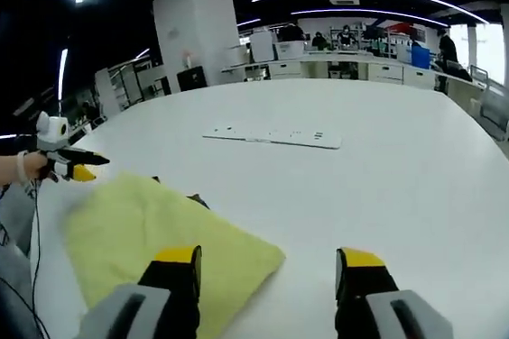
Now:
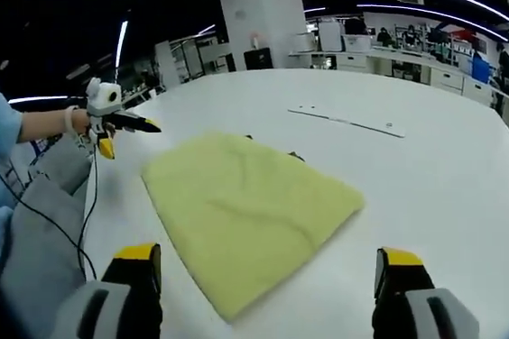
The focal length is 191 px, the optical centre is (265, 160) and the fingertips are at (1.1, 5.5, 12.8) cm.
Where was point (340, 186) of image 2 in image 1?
[249, 240]
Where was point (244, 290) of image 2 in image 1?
out of view
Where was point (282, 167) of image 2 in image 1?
[181, 217]
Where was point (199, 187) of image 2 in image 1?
[105, 249]
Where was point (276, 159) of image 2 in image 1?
[175, 207]
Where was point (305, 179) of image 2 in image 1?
[205, 233]
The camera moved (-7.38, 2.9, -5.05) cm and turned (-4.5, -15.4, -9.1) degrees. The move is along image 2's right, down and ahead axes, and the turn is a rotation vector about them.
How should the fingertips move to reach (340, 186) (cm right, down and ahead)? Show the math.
In image 1: (249, 240)
Lens distortion: too large to triangulate
Depth by eye ≈ 22.4 cm
Right of the camera ≈ 9.3 cm
Down from the camera ≈ 3.2 cm
Offset = (right, down, depth) − fingertips = (9.3, 3.2, 22.4) − (1.1, 5.5, 12.8) = (8.2, -2.3, 9.6) cm
Between the fingers? no
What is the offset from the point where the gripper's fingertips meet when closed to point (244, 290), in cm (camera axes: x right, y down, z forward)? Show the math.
In image 1: out of view, so can't triangulate
Depth by eye ≈ 14.3 cm
Right of the camera ≈ -2.0 cm
Down from the camera ≈ 11.9 cm
Offset = (right, down, depth) − fingertips = (-2.0, 11.9, 14.3) − (1.1, 5.5, 12.8) = (-3.1, 6.4, 1.5) cm
Between the fingers? no
